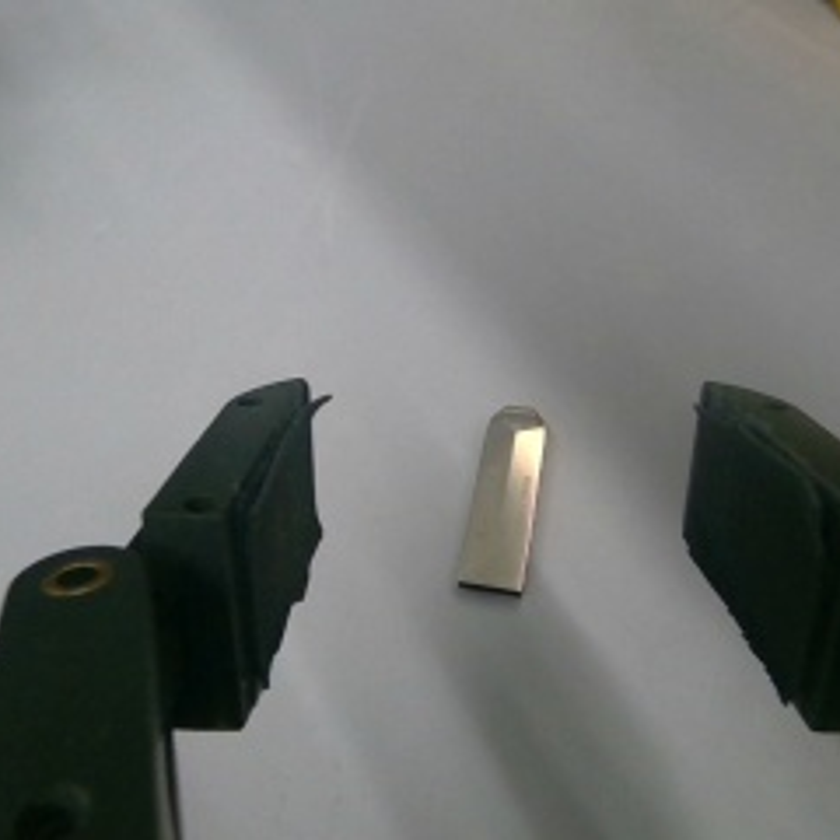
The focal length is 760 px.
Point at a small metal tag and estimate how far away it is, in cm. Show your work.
Pixel: (502, 509)
Opposite edges: (474, 493), (533, 502)
Span in the image = √((533 − 474)² + (502 − 493)²) = 60 px
True span ≈ 1.2 cm
Distance from the camera = focal length × true span / span in the image = 760 × 1.2 / 60 = 15.2 cm
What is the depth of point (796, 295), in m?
0.165
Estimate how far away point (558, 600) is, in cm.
14.0
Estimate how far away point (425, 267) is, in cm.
18.0
